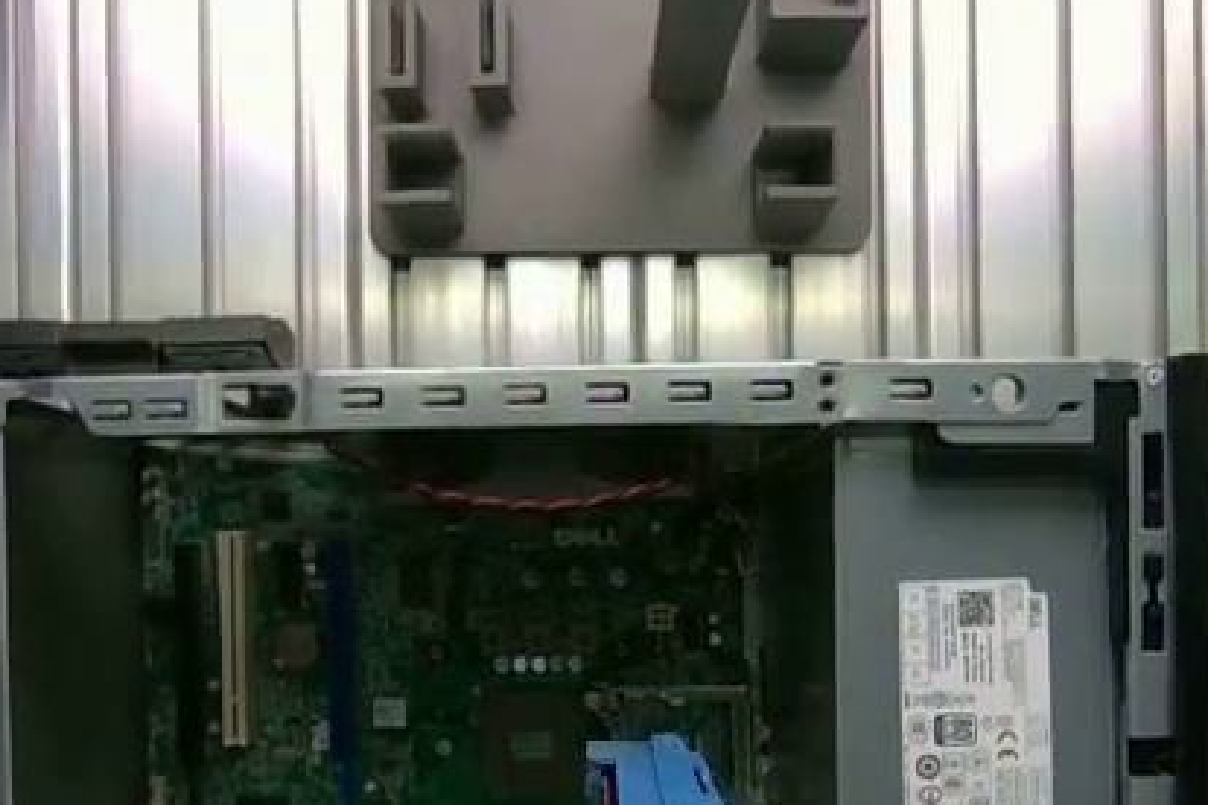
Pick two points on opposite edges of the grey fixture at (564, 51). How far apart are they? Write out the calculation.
Physical size: about 20.7 cm
Opposite edges: (372, 51), (873, 51)
Size in the image = 873 - 372 = 501 px
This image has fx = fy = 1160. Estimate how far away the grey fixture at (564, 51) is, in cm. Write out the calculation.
Distance = focal length * physical size / size in the image = 1160 * 20.7 / 501 = 47.9 cm
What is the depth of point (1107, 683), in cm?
32.6
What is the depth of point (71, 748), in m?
0.38
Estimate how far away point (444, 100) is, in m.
0.48
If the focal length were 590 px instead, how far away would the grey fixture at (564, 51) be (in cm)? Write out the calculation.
Distance = focal length * physical size / size in the image = 590 * 20.7 / 501 = 24.4 cm
